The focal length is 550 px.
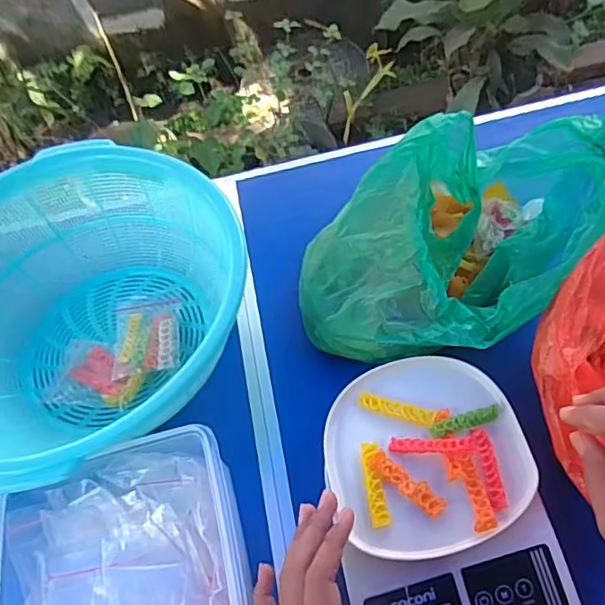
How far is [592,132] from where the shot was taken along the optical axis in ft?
1.32

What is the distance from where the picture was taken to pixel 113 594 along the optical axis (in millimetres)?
384

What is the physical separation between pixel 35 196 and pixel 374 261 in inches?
13.14

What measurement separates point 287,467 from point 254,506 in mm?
41

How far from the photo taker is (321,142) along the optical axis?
1.49m

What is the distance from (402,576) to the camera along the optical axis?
1.239 feet

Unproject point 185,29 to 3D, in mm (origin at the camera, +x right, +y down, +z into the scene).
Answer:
(-311, -794, 1864)

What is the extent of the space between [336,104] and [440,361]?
1.30m

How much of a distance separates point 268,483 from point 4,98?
119.2 cm

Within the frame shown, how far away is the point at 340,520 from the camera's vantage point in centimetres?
34.1

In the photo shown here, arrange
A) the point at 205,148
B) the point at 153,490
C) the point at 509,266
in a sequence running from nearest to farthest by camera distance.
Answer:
the point at 153,490, the point at 509,266, the point at 205,148

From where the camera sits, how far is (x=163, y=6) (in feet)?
5.93

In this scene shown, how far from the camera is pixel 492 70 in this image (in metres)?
1.39

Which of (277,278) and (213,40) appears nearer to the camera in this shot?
(277,278)

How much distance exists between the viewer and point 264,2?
1789 mm

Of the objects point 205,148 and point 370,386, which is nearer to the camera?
point 370,386

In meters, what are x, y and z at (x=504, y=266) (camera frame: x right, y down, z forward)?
(0.188, -0.031, 0.484)

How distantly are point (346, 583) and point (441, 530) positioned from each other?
0.08 metres

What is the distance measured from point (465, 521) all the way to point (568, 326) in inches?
6.31

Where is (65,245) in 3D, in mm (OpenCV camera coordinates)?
(-224, -50, 623)

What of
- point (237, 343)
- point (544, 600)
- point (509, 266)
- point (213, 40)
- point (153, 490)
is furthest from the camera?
point (213, 40)

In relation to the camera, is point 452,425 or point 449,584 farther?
point 452,425

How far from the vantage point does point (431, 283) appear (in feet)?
1.49
